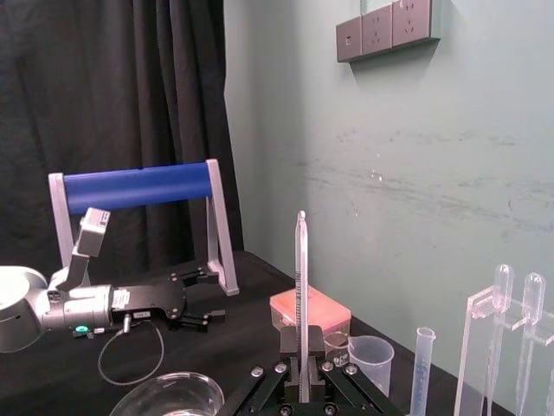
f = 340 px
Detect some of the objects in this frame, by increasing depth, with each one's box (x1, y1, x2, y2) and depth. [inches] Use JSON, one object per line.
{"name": "clear test tube rack", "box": [454, 286, 554, 416], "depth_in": 11.9}
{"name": "clear glass bowl", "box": [110, 372, 224, 416], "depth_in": 12.7}
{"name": "clear test tube", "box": [410, 328, 436, 416], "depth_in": 13.5}
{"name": "clear plastic beaker", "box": [348, 336, 395, 397], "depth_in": 17.7}
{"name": "pink plastic box", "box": [270, 287, 351, 335], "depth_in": 21.2}
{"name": "grey wall socket", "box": [392, 0, 441, 47], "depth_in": 25.8}
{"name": "grey wall socket", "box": [362, 5, 393, 55], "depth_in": 28.7}
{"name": "grey wall socket", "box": [336, 16, 362, 62], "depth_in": 31.5}
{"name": "black curtain", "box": [0, 0, 243, 282], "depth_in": 45.0}

